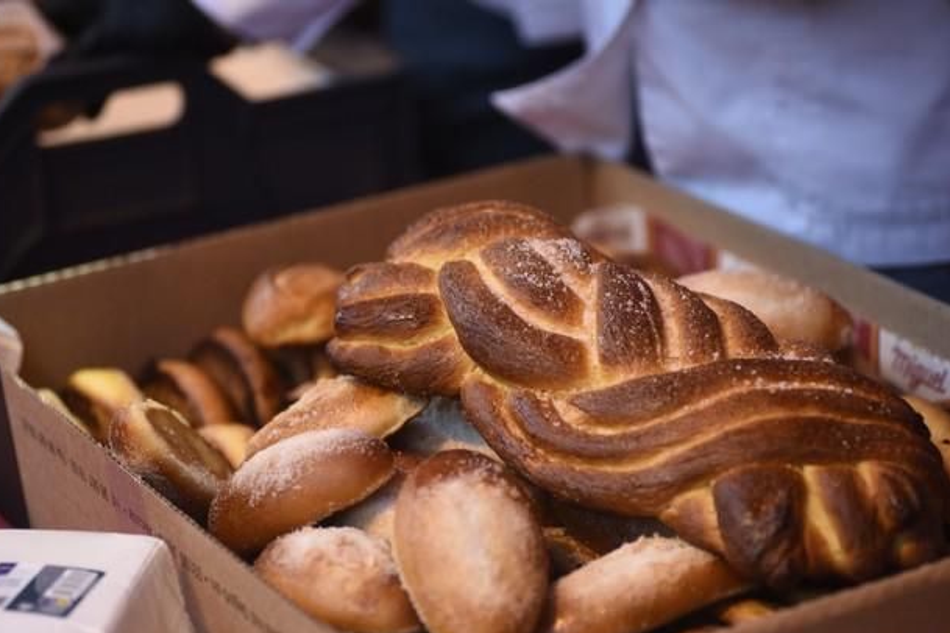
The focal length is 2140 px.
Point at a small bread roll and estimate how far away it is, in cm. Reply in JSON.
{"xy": [629, 596], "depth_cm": 93.0}
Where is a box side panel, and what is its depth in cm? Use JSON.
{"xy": [222, 275], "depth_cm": 142.0}
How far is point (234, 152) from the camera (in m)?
1.64
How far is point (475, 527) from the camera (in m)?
0.93
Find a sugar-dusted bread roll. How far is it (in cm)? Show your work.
Location: (648, 398)
Opposite edges: (353, 272), (938, 529)
Apparent size = √((938 − 353)² + (529 − 272)²) = 639 px
Real size ≈ 28.9 cm
Depth = focal length × real size / apparent size = 2140 × 28.9 / 639 = 96.8 cm
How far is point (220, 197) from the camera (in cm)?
164.9
